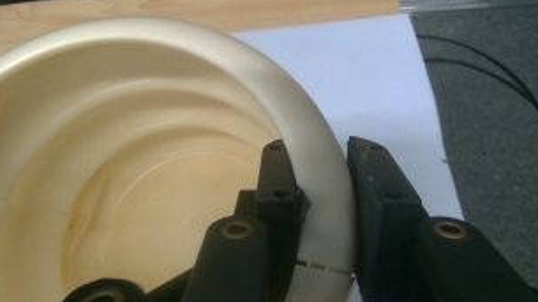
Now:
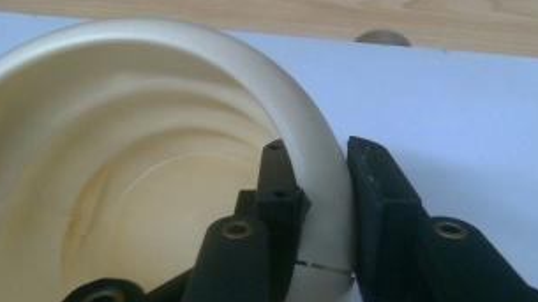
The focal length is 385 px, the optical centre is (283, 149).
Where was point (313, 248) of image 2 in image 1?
moved
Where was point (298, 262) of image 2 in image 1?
moved
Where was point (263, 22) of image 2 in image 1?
[9, 45]
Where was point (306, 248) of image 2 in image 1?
moved
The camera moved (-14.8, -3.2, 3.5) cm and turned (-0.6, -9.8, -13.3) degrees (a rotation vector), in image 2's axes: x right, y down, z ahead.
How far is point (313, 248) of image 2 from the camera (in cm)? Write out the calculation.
Same point in image 1: it moved, so can't triangulate
Depth ≈ 7.9 cm
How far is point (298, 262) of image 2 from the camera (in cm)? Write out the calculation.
Same point in image 1: it moved, so can't triangulate
Depth ≈ 7.8 cm
